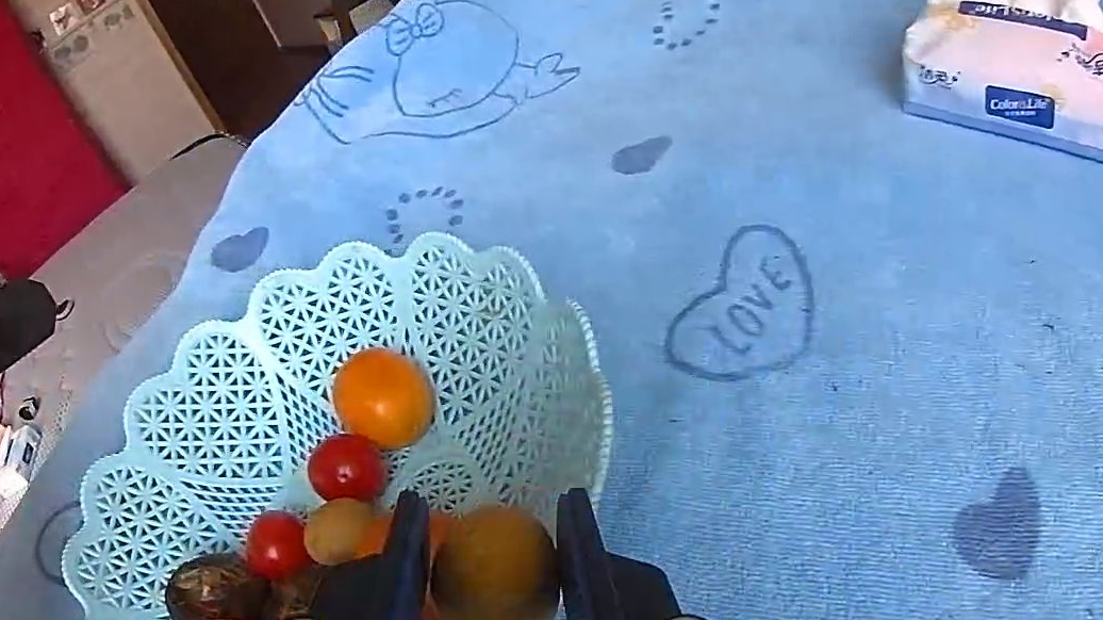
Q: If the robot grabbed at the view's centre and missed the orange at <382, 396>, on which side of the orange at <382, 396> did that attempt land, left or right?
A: right
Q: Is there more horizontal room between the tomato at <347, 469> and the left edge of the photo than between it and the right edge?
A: no
